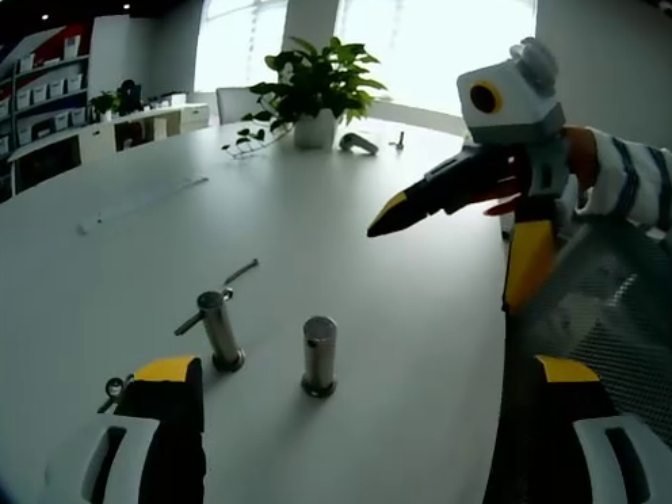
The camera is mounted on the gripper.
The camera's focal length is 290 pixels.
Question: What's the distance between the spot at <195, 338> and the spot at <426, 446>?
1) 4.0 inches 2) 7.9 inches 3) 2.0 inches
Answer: 2

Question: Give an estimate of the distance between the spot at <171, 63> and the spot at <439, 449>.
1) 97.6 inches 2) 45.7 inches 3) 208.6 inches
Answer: 3

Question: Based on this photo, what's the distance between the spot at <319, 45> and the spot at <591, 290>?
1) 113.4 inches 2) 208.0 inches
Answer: 1

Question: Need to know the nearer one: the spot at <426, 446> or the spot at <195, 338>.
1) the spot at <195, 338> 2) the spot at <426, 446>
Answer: 2

